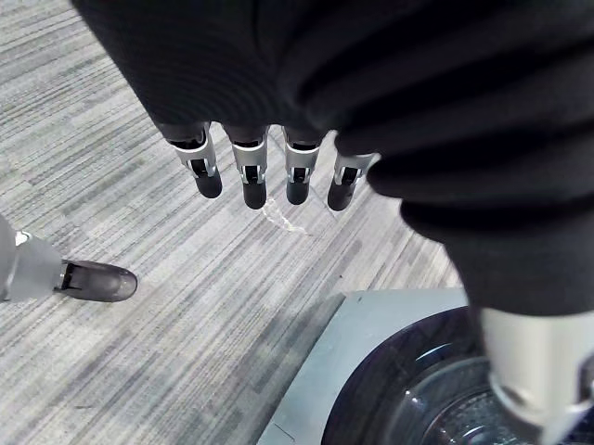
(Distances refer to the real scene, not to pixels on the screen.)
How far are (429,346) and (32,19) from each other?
3.099 feet

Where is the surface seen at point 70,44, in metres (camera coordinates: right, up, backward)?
(-0.468, 0.373, -0.553)

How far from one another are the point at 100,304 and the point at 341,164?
0.556 meters

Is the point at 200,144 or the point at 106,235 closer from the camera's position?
the point at 200,144

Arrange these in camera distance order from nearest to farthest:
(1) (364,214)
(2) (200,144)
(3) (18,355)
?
(2) (200,144) < (3) (18,355) < (1) (364,214)

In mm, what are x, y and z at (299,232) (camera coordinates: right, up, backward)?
(-14, -1, -727)

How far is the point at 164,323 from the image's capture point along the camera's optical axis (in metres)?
0.546

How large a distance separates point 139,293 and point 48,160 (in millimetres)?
288

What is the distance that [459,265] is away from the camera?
67 millimetres

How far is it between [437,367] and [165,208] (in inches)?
22.57

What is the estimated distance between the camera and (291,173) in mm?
155

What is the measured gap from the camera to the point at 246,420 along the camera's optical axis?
23.36 inches

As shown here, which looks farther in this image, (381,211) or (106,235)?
(381,211)

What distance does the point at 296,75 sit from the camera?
0.190 feet

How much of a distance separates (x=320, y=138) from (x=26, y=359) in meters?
0.610

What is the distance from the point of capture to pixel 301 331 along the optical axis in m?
0.687

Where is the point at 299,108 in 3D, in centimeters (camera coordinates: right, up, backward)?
(-0.1, 3.1, -7.0)

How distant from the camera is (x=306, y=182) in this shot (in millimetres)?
166

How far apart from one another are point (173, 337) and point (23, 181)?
0.379 meters

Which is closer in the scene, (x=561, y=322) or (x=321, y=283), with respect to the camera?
(x=561, y=322)

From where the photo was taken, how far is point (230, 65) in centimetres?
6.2

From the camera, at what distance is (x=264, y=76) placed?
64 mm

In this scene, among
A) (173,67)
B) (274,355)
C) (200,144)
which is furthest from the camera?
(274,355)
